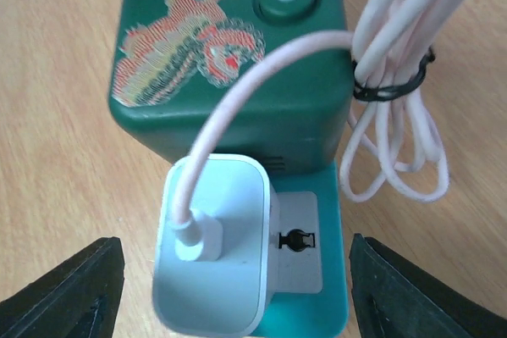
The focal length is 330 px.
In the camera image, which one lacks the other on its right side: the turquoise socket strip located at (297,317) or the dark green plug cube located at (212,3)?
the turquoise socket strip
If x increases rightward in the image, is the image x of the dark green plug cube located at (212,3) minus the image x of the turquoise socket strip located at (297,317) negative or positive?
negative
